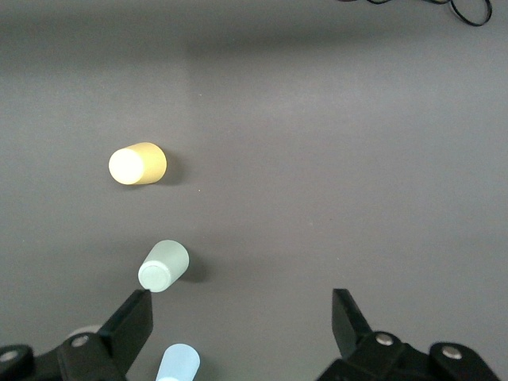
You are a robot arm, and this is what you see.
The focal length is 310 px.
13 cm of clearance, enough for the green cup at (x=163, y=265)?
1. No 2. Yes
=> 2
Please estimate the real-world length of the green cup at (x=163, y=265), taking its longest visible dimension.
1. 10 cm 2. 15 cm
=> 1
distance the green cup at (x=163, y=265) and the blue cup at (x=178, y=363)
1. 22 cm 2. 57 cm 3. 14 cm 4. 35 cm
=> 1
Say the depth of the yellow cup at (x=136, y=164).
1. 14 cm 2. 48 cm 3. 26 cm 4. 91 cm
=> 2
Give the true size of the yellow cup at (x=136, y=164) along its longest axis.
1. 6 cm 2. 10 cm 3. 18 cm
=> 2
